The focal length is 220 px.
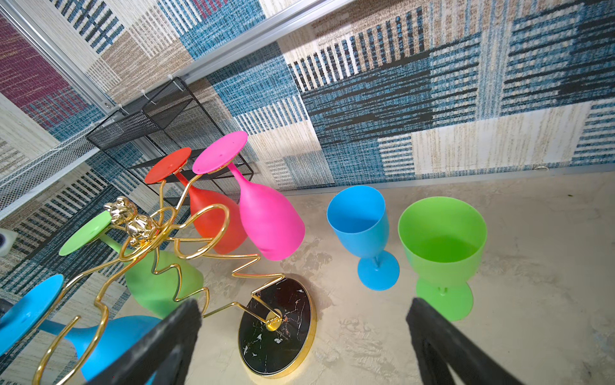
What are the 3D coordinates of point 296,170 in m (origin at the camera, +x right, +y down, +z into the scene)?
(-0.023, -0.054, 0.654)

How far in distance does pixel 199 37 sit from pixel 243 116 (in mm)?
180

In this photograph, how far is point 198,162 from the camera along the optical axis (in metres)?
0.267

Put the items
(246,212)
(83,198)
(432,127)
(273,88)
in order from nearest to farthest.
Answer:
1. (246,212)
2. (432,127)
3. (273,88)
4. (83,198)

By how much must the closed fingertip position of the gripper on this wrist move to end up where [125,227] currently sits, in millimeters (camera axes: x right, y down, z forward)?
(-184, -14, 130)

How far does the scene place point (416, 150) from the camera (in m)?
0.487

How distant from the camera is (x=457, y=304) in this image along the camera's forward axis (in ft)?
1.051

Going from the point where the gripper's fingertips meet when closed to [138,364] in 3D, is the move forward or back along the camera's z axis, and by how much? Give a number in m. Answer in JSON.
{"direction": "back", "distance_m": 0.032}

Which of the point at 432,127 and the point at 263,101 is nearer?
the point at 432,127

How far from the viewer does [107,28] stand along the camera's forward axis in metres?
0.505

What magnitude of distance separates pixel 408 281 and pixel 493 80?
345 mm

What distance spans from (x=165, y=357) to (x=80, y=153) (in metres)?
0.834

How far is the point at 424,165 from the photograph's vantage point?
504 millimetres

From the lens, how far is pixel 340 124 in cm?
50.5

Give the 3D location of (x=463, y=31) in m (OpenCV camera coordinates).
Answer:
(0.243, -0.226, 0.330)

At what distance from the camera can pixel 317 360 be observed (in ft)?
1.151

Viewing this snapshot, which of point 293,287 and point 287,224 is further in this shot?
point 293,287

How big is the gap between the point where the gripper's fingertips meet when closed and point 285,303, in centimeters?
35.7

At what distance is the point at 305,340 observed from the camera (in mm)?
359

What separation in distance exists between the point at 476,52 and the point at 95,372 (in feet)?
2.079

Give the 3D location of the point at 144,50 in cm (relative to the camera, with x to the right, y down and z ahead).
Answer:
(-38.3, -31.3, 52.0)

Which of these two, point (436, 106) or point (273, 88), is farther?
point (273, 88)

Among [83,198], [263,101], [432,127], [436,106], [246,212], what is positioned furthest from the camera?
[83,198]

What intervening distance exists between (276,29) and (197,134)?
440 millimetres

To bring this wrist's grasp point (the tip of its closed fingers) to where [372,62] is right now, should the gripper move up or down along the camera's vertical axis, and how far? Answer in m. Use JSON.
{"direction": "up", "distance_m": 0.269}

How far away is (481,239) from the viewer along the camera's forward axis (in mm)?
223

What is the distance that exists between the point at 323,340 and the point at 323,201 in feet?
0.998
